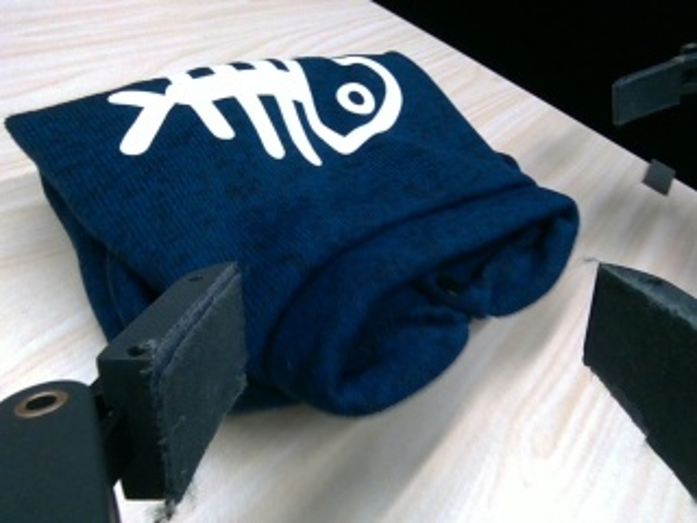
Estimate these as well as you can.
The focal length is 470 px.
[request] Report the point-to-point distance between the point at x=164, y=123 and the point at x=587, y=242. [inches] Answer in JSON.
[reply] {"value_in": 9.4}
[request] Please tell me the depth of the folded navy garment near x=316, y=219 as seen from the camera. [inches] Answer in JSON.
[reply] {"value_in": 6.4}
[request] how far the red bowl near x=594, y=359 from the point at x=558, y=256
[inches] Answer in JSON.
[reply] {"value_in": null}
